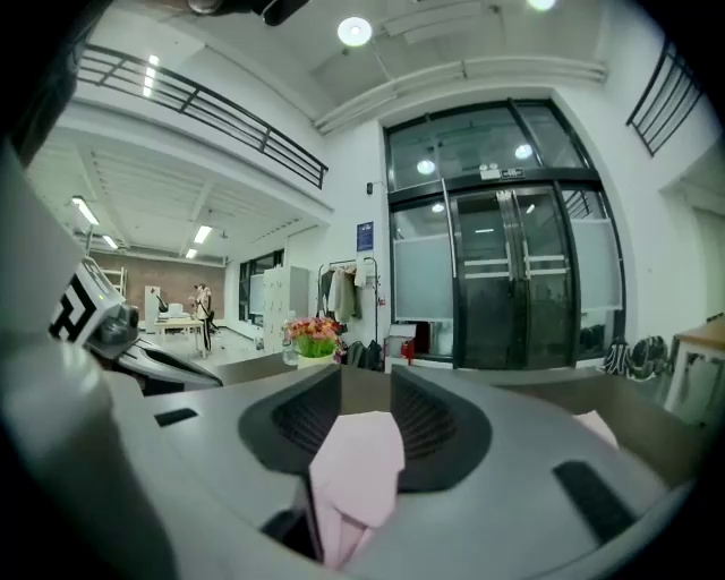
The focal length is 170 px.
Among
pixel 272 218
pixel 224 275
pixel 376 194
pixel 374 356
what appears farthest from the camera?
pixel 224 275

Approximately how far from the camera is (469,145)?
81.59 inches

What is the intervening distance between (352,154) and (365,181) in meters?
0.817

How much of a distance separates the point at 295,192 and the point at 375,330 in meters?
2.313

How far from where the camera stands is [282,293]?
9.304 feet

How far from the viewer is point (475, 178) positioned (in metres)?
1.944

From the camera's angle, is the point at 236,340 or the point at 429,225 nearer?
the point at 429,225

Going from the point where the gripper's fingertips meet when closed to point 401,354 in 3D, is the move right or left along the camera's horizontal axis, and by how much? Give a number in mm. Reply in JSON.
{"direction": "right", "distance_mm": 439}

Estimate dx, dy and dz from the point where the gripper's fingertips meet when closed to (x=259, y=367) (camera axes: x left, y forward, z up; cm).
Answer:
(35.9, 39.7, -23.9)

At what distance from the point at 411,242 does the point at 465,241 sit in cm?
77.8

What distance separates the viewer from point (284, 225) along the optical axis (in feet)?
11.589

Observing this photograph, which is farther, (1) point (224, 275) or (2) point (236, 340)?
(1) point (224, 275)

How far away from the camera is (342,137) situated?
2.991m

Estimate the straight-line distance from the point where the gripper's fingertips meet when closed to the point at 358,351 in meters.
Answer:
1.958

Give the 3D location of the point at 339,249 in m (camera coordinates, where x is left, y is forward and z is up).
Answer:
(0.434, 2.801, 0.570)

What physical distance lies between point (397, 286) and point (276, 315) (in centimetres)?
219.8

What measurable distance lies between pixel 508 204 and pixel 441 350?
88.04 inches

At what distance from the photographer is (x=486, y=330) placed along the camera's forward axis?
1.880m

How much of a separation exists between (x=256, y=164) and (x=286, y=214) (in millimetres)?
1448

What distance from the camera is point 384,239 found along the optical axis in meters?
2.478

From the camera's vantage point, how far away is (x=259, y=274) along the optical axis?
15.832 ft

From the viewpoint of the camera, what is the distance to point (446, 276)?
223.2 centimetres

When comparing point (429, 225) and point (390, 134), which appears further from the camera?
point (390, 134)

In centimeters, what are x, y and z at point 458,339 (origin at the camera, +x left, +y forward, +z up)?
(-121.3, 200.9, -72.5)

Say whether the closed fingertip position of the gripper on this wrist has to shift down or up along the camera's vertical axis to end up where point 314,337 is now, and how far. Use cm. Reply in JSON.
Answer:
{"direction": "down", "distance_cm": 9.9}

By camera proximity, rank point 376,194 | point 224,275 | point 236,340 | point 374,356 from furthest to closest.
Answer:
point 224,275, point 236,340, point 376,194, point 374,356

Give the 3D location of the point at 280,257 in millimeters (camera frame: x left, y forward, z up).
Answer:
(2315, 4348, 713)
